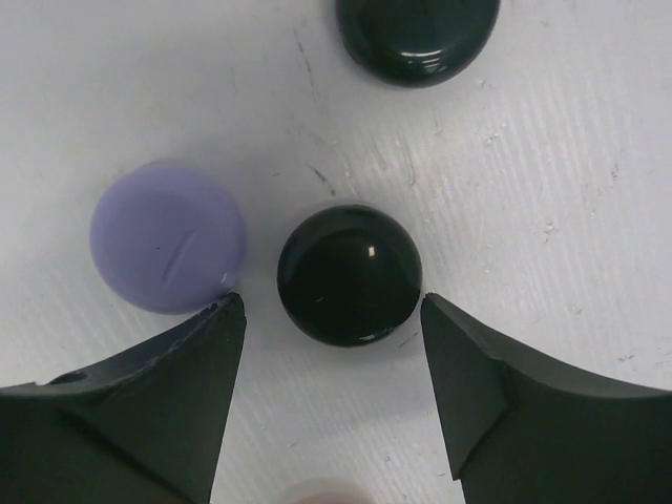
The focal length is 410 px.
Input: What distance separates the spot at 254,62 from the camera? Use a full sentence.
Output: The camera sees the spot at 254,62 at a depth of 13.7 centimeters.
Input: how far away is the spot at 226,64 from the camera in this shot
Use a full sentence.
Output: Relative to the camera, the spot at 226,64 sits at a depth of 13.6 centimeters.
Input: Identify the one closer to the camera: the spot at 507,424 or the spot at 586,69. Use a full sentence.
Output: Of the spot at 507,424 and the spot at 586,69, the one in front from the camera's view is the spot at 507,424.
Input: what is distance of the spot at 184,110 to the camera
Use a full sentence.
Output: Relative to the camera, the spot at 184,110 sits at a depth of 13.9 centimeters.
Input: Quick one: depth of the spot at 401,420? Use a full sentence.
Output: Seen from the camera, the spot at 401,420 lies at a depth of 16.9 centimeters.
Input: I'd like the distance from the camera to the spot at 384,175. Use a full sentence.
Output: The distance from the camera to the spot at 384,175 is 14.7 centimeters.
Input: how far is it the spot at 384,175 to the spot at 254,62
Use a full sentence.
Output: Taking depth into account, the spot at 384,175 and the spot at 254,62 are 5.9 centimeters apart.
